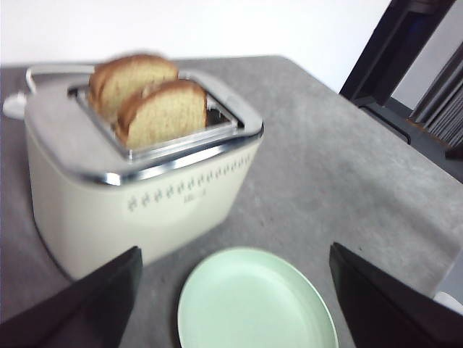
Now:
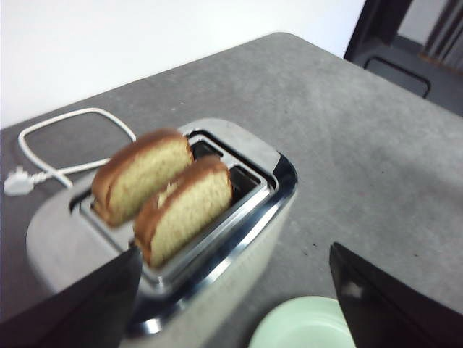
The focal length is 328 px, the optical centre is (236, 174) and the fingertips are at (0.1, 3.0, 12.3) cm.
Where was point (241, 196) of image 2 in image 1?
[211, 125]
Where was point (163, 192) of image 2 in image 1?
[148, 86]
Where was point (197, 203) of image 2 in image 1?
[174, 113]
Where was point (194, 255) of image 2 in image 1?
[163, 147]
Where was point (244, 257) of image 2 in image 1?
[204, 171]
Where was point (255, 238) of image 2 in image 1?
[216, 157]
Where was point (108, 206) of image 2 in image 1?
[100, 97]
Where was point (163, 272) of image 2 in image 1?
[134, 149]
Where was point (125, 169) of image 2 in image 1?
[121, 66]
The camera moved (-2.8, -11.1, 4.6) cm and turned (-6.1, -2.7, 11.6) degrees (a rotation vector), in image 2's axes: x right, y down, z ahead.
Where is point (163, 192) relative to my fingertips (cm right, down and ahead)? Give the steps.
In image 1: (148, 86)
Lens distortion: small
With the camera's turn undone = (148, 86) rotated by (6.1, 2.7, -11.6) degrees = (142, 68)
Shift in y = 68 - 192 = -124 px
Pixels from centre = 68 - 174 = -106 px
Depth = (focal length · move down - pixels from centre · move ahead) / shift = (328 · (-11.1) - (-106) · 4.6) / (-124) = (-3640.8 - (-487.6)) / (-124) = -3153.2 / (-124) = 25.4 cm
Right of the camera = (x - centre x) · depth / focal length = (163 - 236) · 25.4 / 328 = -5.7 cm
Down from the camera = (y - centre y) · depth / focal length = (192 - 174) · 25.4 / 328 = 1.4 cm
From the fingertips = (right, down, depth) - fingertips = (-5.7, 1.4, 25.4) - (0.1, 3.0, 12.3) = (-5.8, -1.6, 13.1) cm
Between the fingers? no
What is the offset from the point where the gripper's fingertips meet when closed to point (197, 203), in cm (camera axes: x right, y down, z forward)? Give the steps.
In image 1: (174, 113)
Lens distortion: small
With the camera's turn undone = (174, 113) rotated by (6.1, 2.7, -11.6) degrees = (174, 89)
Shift in y = 89 - 203 = -114 px
Pixels from centre = 89 - 174 = -85 px
Depth = (focal length · move down - pixels from centre · move ahead) / shift = (328 · (-11.1) - (-85) · 4.6) / (-114) = (-3640.8 - (-391)) / (-114) = -3249.8 / (-114) = 28.5 cm
Right of the camera = (x - centre x) · depth / focal length = (197 - 236) · 28.5 / 328 = -3.4 cm
Down from the camera = (y - centre y) · depth / focal length = (203 - 174) · 28.5 / 328 = 2.5 cm
From the fingertips = (right, down, depth) - fingertips = (-3.4, 2.5, 28.5) - (0.1, 3.0, 12.3) = (-3.5, -0.5, 16.2) cm
Between the fingers? no
